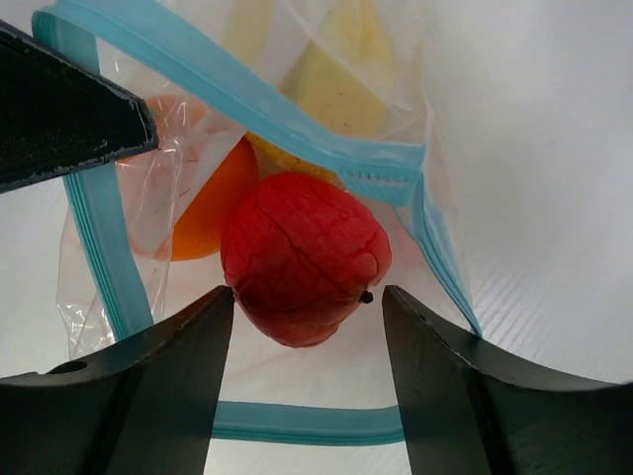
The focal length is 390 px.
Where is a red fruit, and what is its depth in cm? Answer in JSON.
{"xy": [304, 249], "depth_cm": 13.3}
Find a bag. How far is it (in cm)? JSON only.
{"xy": [319, 78], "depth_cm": 19.7}
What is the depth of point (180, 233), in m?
0.162
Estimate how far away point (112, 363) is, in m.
0.075
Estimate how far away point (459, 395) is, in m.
0.075
